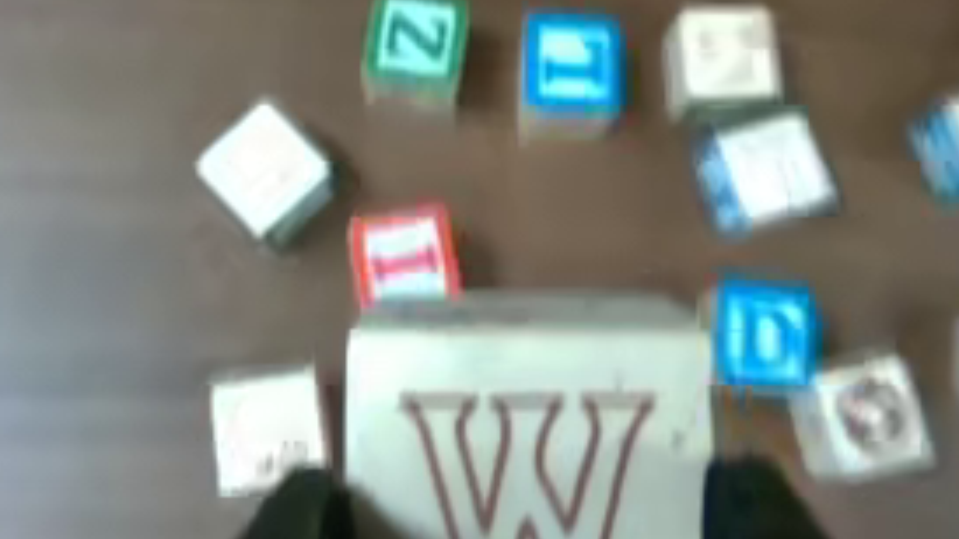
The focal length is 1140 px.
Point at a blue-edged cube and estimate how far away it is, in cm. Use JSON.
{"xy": [572, 43], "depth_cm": 37.2}
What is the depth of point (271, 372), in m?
0.363
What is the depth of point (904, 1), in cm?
42.2
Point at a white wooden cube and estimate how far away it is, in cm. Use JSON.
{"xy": [267, 173], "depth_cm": 35.1}
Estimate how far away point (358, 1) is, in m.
0.405
